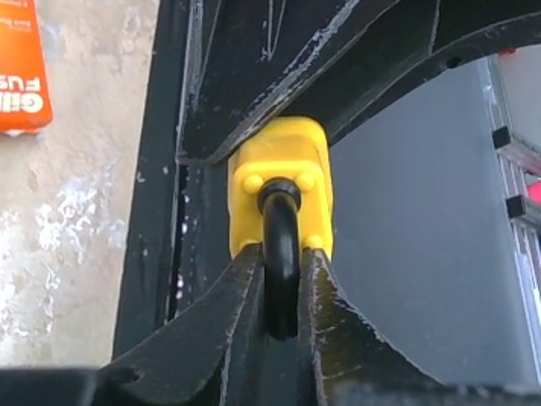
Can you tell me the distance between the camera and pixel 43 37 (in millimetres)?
418

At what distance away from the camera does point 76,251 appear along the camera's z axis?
386 millimetres

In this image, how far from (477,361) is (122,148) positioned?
43.9cm

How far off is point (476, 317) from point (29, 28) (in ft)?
1.750

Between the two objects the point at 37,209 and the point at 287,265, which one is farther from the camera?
the point at 37,209

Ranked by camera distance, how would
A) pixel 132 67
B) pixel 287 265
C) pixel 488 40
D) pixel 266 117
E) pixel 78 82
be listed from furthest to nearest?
pixel 132 67 → pixel 78 82 → pixel 488 40 → pixel 266 117 → pixel 287 265

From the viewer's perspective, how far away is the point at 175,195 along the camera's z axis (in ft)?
1.485

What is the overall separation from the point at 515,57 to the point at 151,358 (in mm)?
3126

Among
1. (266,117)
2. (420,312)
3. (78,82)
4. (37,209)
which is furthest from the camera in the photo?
(420,312)

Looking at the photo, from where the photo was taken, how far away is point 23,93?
0.369 metres

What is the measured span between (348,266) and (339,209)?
0.056 metres

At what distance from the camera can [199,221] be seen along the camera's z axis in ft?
1.487

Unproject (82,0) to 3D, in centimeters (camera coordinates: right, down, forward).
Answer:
(-14.2, -15.4, 45.1)

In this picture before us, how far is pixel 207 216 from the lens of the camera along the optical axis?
460mm

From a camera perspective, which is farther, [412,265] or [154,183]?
[412,265]

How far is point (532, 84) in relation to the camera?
270.8 cm

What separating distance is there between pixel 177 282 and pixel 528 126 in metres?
2.568

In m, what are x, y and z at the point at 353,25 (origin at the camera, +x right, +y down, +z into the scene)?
(0.021, -0.046, 0.149)

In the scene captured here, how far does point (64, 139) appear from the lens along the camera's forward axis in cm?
40.5

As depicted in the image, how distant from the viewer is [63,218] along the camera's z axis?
0.387 m

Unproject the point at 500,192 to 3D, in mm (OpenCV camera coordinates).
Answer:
(323, -15, 810)

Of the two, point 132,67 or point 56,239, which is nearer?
point 56,239

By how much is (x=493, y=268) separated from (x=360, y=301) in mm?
270
